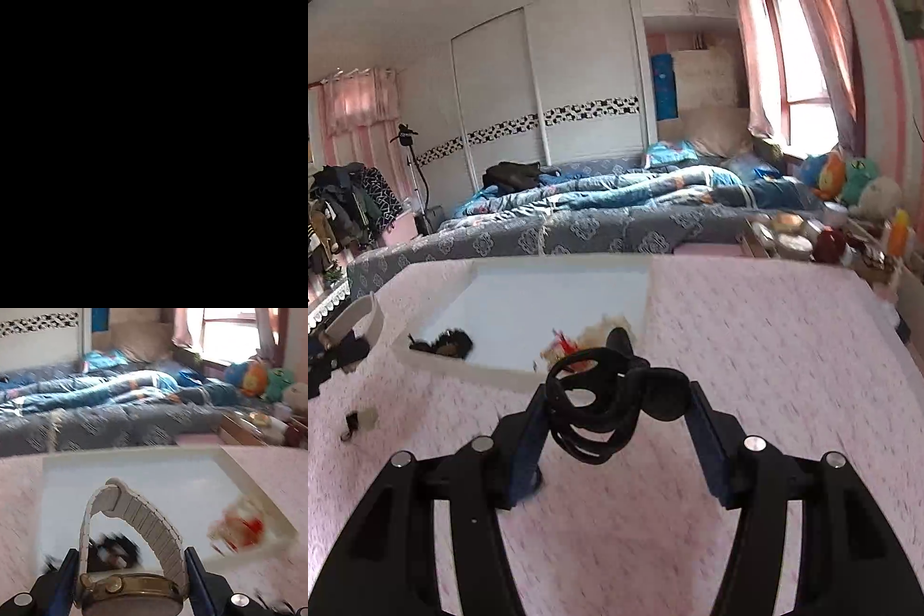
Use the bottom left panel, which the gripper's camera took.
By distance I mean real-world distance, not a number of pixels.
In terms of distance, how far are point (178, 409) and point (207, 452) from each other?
39.0cm

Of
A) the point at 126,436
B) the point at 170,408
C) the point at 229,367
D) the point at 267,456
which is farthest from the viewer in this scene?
the point at 229,367

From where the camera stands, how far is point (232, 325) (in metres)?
1.755

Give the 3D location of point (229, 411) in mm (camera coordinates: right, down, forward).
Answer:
(283, -192, 872)

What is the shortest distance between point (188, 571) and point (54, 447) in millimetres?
684

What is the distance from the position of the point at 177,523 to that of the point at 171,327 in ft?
8.295

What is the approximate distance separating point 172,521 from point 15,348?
8.607ft

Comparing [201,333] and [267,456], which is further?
[201,333]

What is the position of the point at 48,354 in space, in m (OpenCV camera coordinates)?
(-1.071, -1.175, 2.213)

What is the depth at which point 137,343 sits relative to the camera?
7.492 ft

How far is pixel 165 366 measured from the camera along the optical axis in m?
2.140

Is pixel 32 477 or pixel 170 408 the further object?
pixel 170 408

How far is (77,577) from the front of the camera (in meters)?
0.090

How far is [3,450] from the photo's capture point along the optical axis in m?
0.643

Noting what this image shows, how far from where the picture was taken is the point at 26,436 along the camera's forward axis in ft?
2.153

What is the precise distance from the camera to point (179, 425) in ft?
2.587

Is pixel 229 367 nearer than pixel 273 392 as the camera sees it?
No

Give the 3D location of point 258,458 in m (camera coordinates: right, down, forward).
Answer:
(0.236, -0.012, 0.514)

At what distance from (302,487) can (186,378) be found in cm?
159.8

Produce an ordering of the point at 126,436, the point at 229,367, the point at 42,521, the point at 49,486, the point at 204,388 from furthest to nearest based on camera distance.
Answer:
the point at 229,367 → the point at 204,388 → the point at 126,436 → the point at 49,486 → the point at 42,521

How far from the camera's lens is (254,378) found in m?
1.263

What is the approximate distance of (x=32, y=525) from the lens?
11.08 inches

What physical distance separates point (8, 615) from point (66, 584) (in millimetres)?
28
